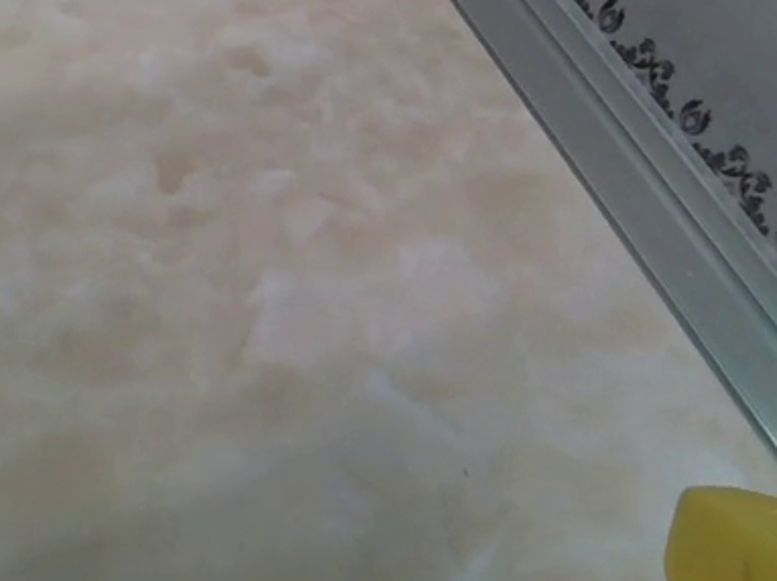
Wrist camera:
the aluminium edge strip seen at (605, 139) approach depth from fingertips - 0.184 metres
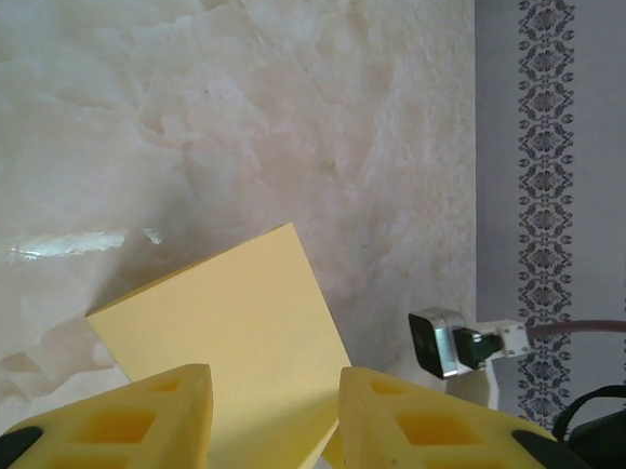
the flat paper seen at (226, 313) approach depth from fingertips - 0.069 metres
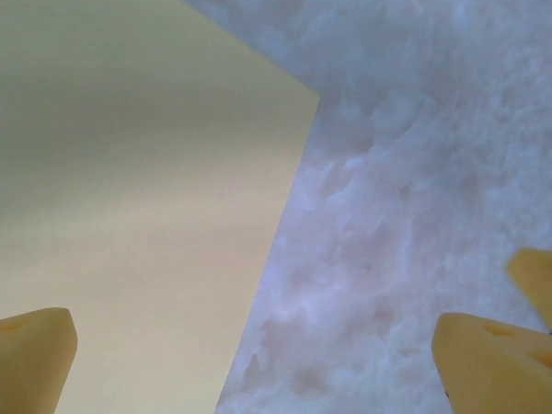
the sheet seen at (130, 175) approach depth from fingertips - 0.069 metres
